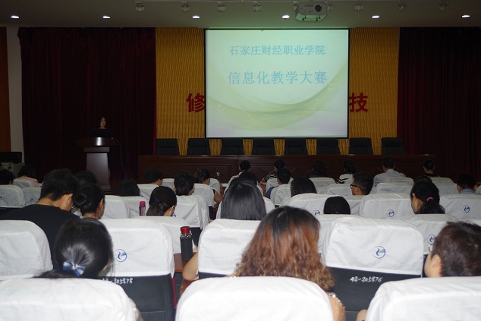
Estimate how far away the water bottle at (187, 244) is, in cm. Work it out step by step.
Endpoints: (185, 225), (187, 261)
Physical span ≈ 19.7 cm
Span in the image = sqrt((187 - 185)^2 + (261 - 225)^2) = 36 px
Focal length ≈ 480 px
Distance = focal length * physical span / span in the image = 480 * 19.7 / 36 = 262.7 cm
